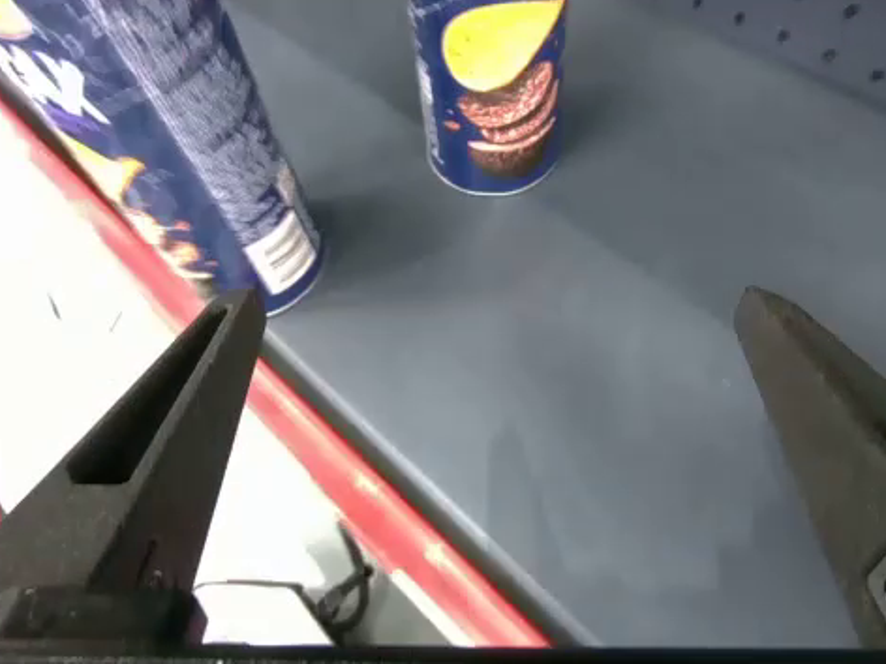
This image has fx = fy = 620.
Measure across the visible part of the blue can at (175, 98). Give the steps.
Physical size ≈ 5.7 cm
Opposite edges: (88, 172), (238, 47)
Apparent size = √((238 - 88)² + (172 - 47)²) = 195 px
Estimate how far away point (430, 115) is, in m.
0.258
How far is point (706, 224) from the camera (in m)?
0.266
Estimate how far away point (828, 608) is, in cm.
19.2
